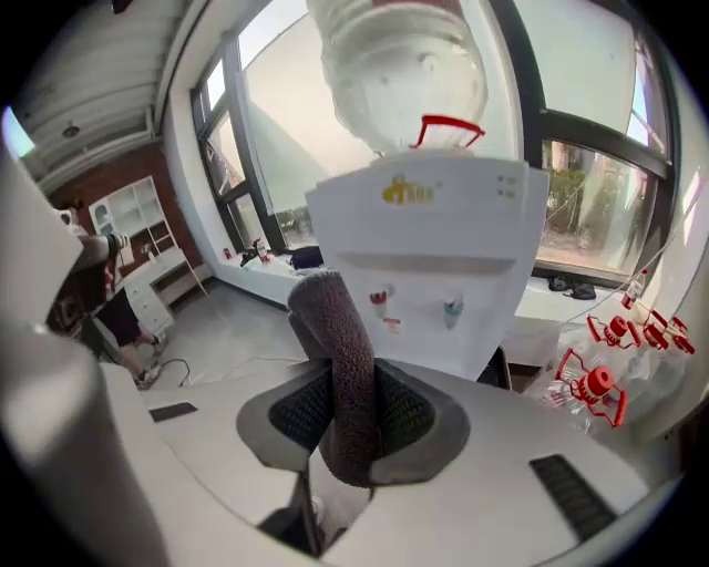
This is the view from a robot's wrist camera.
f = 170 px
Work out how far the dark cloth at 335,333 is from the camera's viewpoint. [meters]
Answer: I'd estimate 0.094 meters.
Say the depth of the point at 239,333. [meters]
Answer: It's 1.230 meters away.
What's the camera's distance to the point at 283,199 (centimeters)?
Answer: Its depth is about 119.5 centimeters.
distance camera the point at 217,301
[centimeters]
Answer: 178.1 centimeters from the camera.
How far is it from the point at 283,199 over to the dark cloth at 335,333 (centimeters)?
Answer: Looks like 140.2 centimeters.
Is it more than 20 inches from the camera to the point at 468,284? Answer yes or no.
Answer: no
